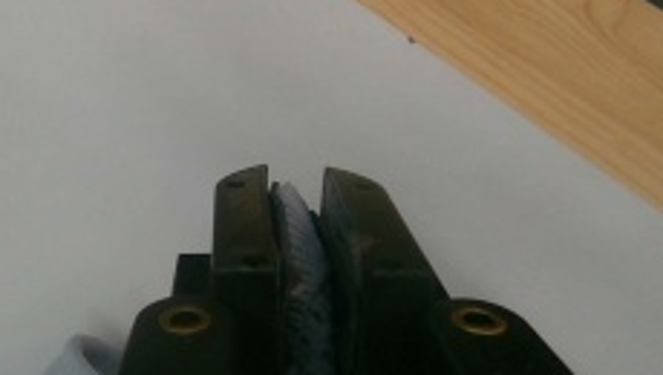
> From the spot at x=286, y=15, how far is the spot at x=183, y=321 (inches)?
6.6 inches
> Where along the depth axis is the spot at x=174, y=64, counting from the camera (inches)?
8.1 inches
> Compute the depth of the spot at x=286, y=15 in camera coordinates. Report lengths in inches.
8.8 inches
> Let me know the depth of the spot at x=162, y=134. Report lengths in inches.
7.6 inches
